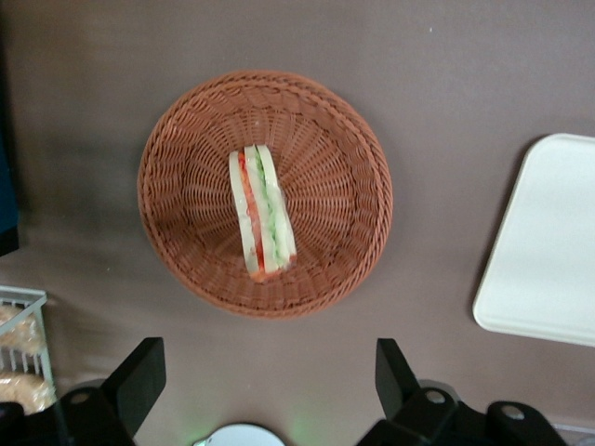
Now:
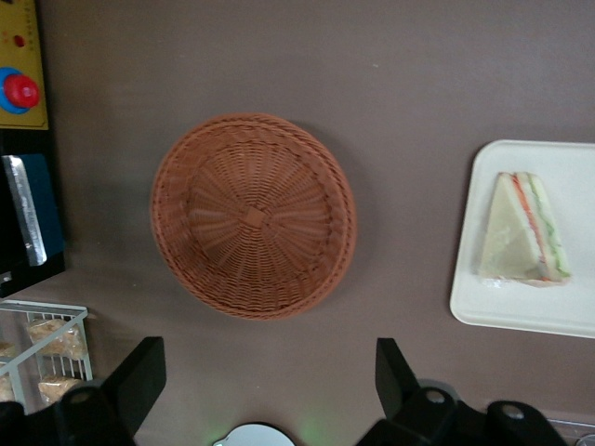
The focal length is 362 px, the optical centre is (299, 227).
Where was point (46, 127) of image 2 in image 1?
out of view
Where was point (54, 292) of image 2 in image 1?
[4, 272]
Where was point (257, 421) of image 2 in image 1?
[245, 421]
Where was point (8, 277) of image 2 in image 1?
out of view
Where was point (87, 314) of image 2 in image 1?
[46, 300]
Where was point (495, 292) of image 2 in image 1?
[522, 297]
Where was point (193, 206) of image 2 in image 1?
[190, 181]
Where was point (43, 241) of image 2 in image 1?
out of view
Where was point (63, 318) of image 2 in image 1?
[15, 304]
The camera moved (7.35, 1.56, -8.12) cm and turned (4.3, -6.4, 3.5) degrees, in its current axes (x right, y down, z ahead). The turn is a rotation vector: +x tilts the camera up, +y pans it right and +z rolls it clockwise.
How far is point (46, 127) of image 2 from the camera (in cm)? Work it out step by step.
Same point in image 1: out of view, so can't triangulate
Estimated depth ~ 53.9 cm
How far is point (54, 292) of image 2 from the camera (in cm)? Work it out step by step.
Same point in image 1: (4, 272)
Lens distortion: small
Without the rotation = (4, 272) rotated by (-4.3, 6.4, -3.5) degrees = (66, 311)
Parallax in y = 311 - 292 = 19 px
Pixels from centre = 311 - 227 = 84 px
Depth = (focal length * move down - pixels from centre * move ahead) / parallax = (362 * 1.56 - 84 * (-8.12)) / 19 = (564.72 - (-682.08)) / 19 = 1246.8 / 19 = 65.6 cm
